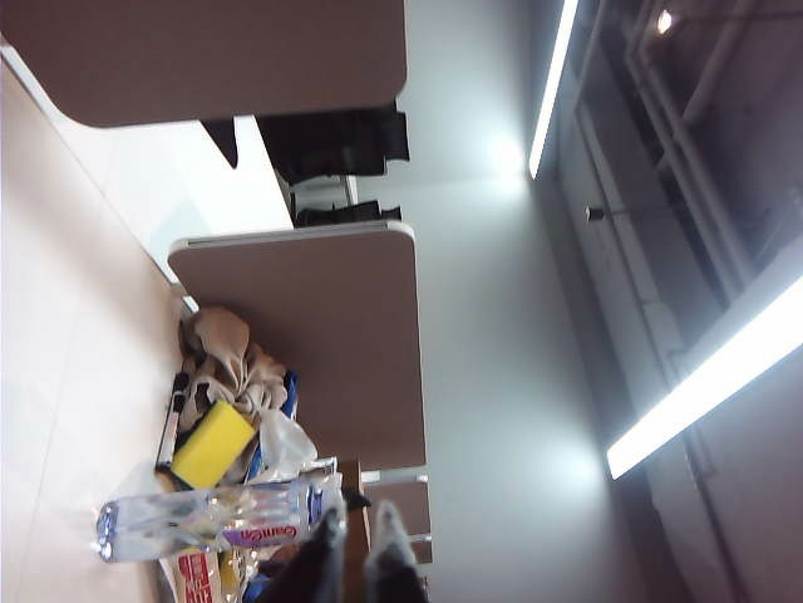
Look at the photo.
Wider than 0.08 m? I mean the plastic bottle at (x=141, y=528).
nope
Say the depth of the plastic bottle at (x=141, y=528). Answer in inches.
22.3 in
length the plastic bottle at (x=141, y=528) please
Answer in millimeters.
234 mm
